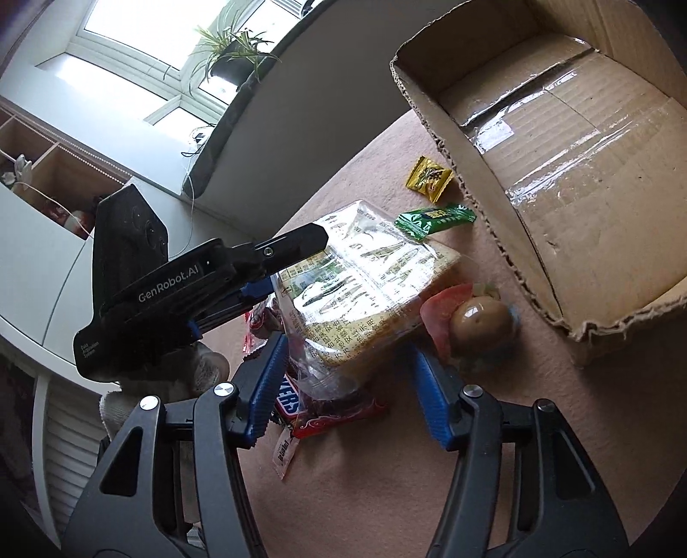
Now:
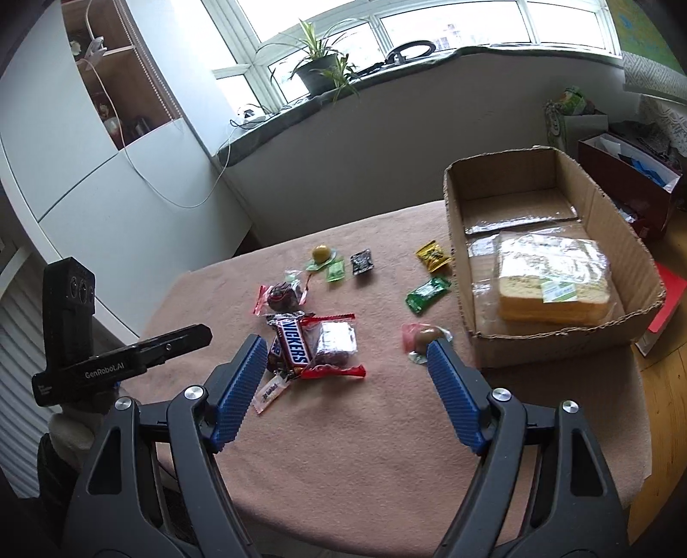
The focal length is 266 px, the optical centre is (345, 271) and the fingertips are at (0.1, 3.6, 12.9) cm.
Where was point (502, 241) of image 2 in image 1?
[517, 112]
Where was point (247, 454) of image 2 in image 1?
[287, 526]
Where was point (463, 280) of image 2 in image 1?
[487, 191]
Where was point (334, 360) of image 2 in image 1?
[331, 409]
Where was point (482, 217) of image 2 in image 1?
[473, 97]
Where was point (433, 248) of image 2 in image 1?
[424, 168]
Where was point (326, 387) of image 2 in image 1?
[342, 438]
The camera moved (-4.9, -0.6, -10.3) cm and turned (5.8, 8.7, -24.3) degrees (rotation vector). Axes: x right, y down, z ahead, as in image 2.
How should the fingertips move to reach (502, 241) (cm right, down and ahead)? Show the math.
Same point in image 1: (517, 112)
Lens distortion: too large to triangulate
Estimated depth ≈ 20.8 cm
Right of the camera ≈ 14.2 cm
Down from the camera ≈ -2.7 cm
From the fingertips = (right, down, depth) - fingertips = (14.2, -2.7, 20.8) - (0.1, 3.6, 12.9) = (14.1, -6.3, 7.9) cm
Would the fingertips close on that exact spot? no
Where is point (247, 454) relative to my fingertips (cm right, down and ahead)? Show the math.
Same point in image 1: (287, 526)
Lens distortion: too large to triangulate
Estimated depth ≈ 19.9 cm
Right of the camera ≈ -9.4 cm
Down from the camera ≈ 17.7 cm
From the fingertips = (right, down, depth) - fingertips = (-9.4, 17.7, 19.9) - (0.1, 3.6, 12.9) = (-9.5, 14.1, 7.0) cm
Would the fingertips close on that exact spot? no
